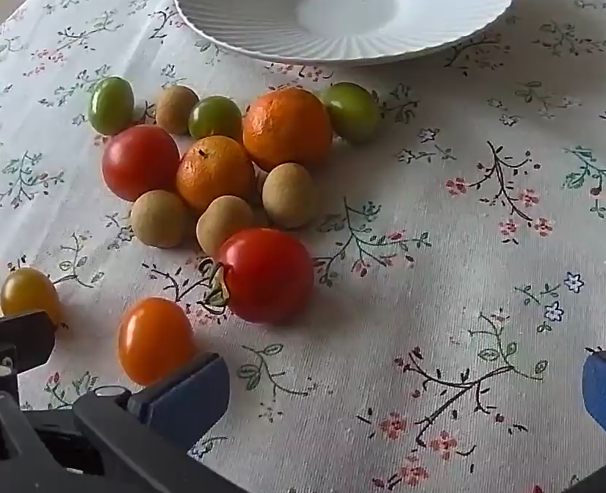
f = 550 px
- the surface at (444, 157) depth from viewpoint (millimetres): 253
- the surface at (339, 426) depth value (millimetres): 190
- nearer of the surface at (527, 446) and the surface at (260, 92): surface at (527, 446)
- the surface at (527, 446) ↔ the surface at (374, 400) distance (millimetres): 59
- the surface at (374, 400) camera distance (millimetres): 195
- distance from camera to the surface at (29, 330) (millimetres): 159
- lens-to-surface at (366, 186) distance (millimetres): 249
- range the surface at (366, 186) to the surface at (260, 92) (millimetres): 89
